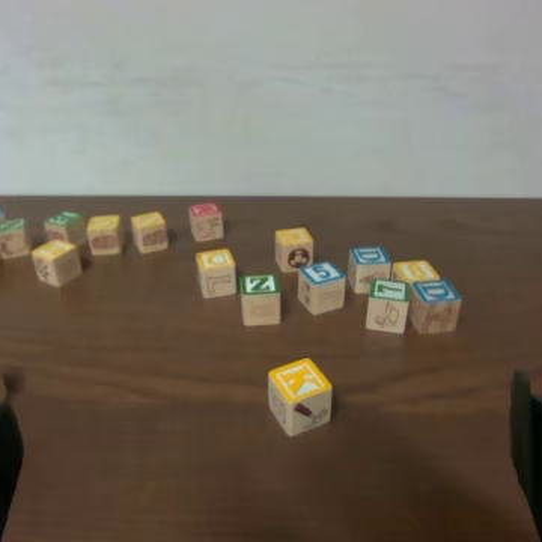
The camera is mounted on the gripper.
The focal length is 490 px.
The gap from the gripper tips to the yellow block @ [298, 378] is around 210 mm.
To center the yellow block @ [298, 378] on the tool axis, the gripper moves 24 mm right and 115 mm down.
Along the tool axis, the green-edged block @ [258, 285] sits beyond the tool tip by 278 mm.
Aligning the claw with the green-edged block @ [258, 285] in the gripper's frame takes 2 mm left and 103 mm down.
